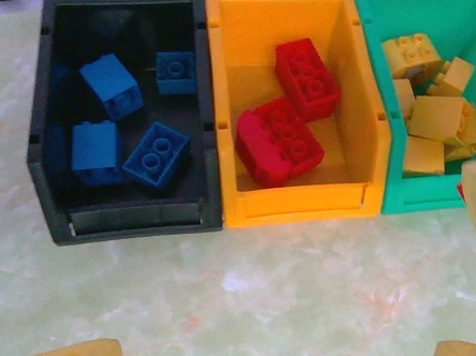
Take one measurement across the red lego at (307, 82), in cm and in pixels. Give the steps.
Actual size ≈ 7.1 cm
Edge pixels: (284, 44), (328, 116)
Apparent size = √((328 - 284)² + (116 - 44)²) = 84 px
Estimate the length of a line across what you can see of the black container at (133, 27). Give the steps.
Actual size ≈ 11.8 cm
Edge pixels: (31, 122), (212, 108)
Apparent size = √((212 - 31)² + (122 - 108)²) = 182 px
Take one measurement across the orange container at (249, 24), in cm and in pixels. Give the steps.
Actual size ≈ 12.0 cm
Edge pixels: (215, 110), (380, 97)
Apparent size = √((380 - 215)² + (110 - 97)²) = 166 px
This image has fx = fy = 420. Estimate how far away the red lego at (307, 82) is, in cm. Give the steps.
Depth = focal length · actual size / apparent size = 420 · 7.1 / 84 = 35.5 cm
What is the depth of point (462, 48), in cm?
38.6
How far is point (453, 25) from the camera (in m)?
0.377
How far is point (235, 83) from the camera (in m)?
0.389
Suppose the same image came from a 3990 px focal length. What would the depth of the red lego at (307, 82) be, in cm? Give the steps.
Depth = focal length · actual size / apparent size = 3990 · 7.1 / 84 = 337.2 cm
